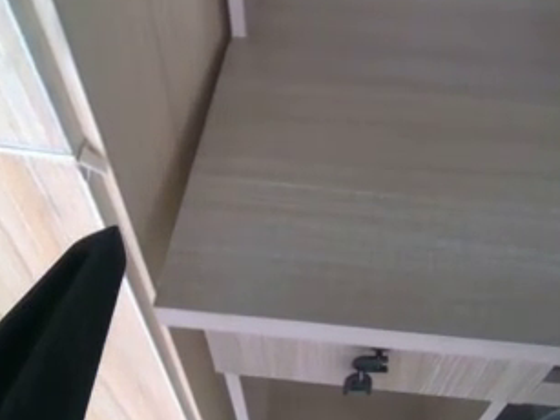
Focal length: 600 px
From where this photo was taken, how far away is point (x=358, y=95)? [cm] 58.9cm
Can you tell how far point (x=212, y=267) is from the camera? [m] 0.462m
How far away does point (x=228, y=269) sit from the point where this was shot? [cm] 46.0cm
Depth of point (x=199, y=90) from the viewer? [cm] 59.0cm
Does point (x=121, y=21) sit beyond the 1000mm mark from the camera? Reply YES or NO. NO
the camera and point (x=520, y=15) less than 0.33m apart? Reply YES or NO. NO
